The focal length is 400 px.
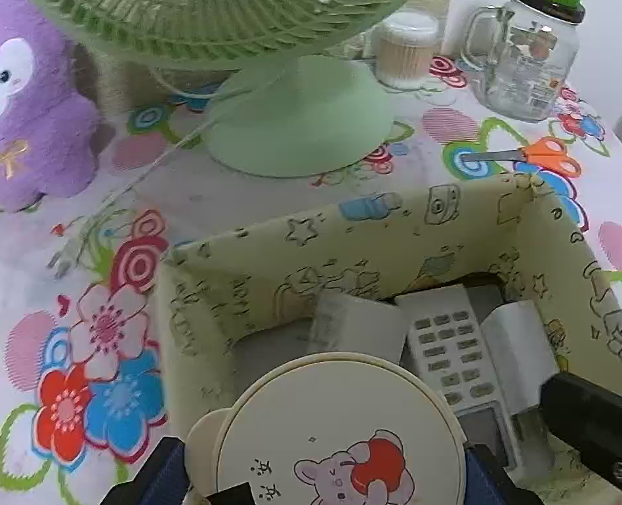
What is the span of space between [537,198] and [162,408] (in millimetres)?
247

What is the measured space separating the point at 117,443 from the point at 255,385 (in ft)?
0.551

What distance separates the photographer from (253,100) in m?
0.336

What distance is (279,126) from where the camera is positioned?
328 mm

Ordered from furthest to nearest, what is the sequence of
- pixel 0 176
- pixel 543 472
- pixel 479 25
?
1. pixel 479 25
2. pixel 0 176
3. pixel 543 472

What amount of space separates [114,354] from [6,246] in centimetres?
19.3

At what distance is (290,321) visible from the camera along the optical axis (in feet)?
0.754

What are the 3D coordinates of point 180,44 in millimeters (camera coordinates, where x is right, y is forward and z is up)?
(-67, 185, 113)

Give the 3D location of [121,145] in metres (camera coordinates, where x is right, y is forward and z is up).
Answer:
(-0.189, 0.367, 0.116)

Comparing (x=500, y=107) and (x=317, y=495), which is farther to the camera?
(x=500, y=107)

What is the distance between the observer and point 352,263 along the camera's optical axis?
0.199 meters

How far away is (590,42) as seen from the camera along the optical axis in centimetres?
44.0

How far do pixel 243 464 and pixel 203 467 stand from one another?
13 millimetres

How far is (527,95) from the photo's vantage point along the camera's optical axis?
33.3 centimetres

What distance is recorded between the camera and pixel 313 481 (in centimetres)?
9.6

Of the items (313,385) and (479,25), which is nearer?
(313,385)

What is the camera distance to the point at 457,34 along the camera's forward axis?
0.419 metres

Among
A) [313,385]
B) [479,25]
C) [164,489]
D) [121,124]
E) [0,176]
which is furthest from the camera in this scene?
[121,124]

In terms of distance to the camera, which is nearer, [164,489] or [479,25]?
[164,489]

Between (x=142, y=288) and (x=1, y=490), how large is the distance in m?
0.193

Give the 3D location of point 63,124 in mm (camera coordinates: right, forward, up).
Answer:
(-210, 291, 122)

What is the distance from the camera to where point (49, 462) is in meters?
0.205

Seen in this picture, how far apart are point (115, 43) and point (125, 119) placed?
22.4cm
